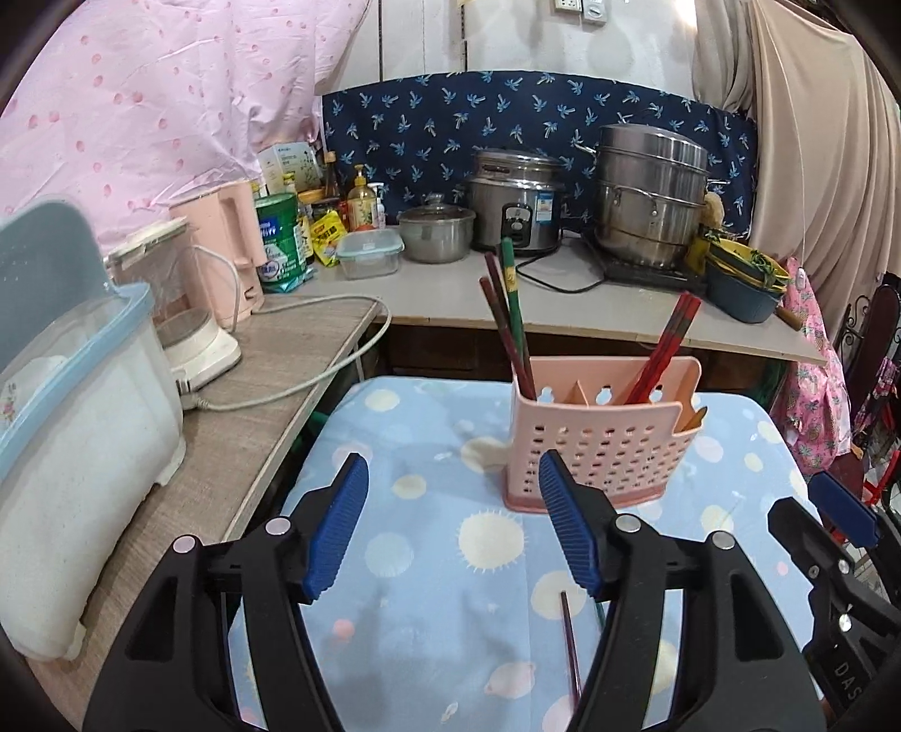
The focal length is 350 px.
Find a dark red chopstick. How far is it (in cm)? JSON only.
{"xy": [505, 334], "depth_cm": 25.9}
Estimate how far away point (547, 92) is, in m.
0.751
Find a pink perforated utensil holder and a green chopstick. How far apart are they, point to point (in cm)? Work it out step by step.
Pink perforated utensil holder: pixel (618, 448), depth ≈ 26.1 cm
Green chopstick: pixel (508, 265), depth ≈ 24.5 cm
Difference across the image ≈ 17.3 cm
Depth difference = 26.1 - 24.5 = 1.6 cm
Straight-line distance = √(difference across the image² + depth difference²) = √(17.3² + 1.6²) = 17.4 cm
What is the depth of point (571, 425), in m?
0.249
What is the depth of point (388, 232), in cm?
79.5
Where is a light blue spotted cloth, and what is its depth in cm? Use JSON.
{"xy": [439, 626], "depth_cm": 22.9}
